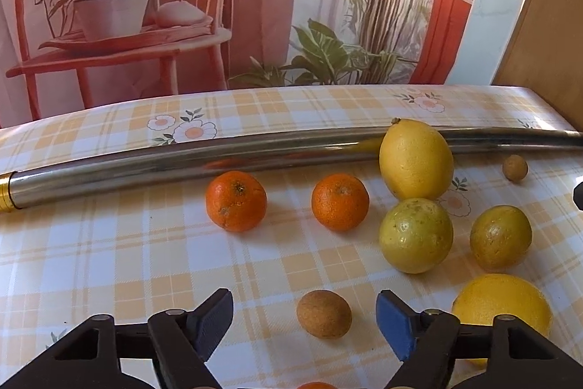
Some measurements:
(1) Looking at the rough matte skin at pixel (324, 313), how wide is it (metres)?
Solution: 0.029 metres.
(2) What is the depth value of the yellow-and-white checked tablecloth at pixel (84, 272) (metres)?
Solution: 0.177 metres.
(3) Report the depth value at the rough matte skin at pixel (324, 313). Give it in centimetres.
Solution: 16.3 centimetres.
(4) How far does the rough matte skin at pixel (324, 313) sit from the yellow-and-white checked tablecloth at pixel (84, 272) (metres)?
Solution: 0.148 metres.
